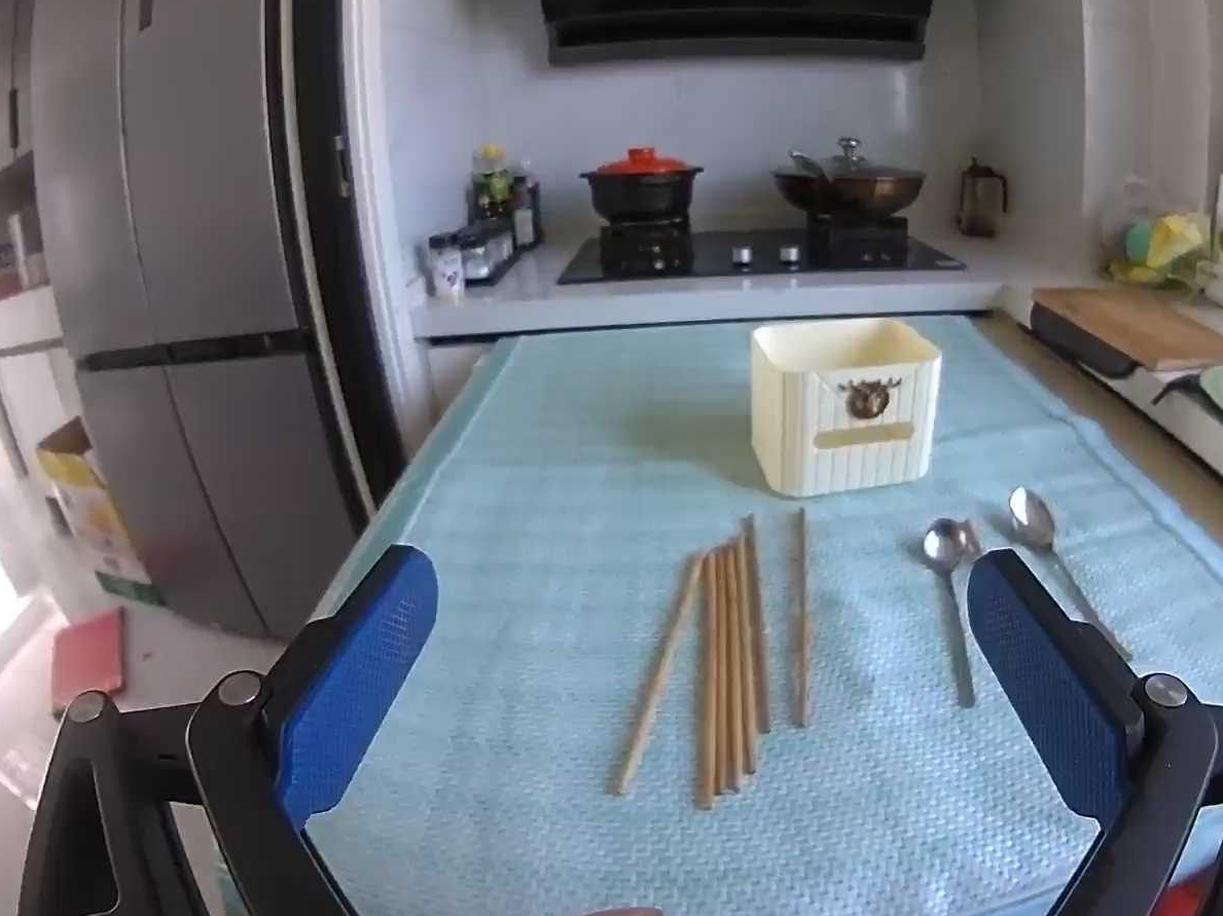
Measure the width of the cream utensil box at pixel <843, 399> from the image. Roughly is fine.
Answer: About 173 millimetres.
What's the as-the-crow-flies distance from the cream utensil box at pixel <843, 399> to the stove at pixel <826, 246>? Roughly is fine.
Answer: About 765 millimetres.
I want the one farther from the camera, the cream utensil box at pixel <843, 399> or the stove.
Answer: The stove.
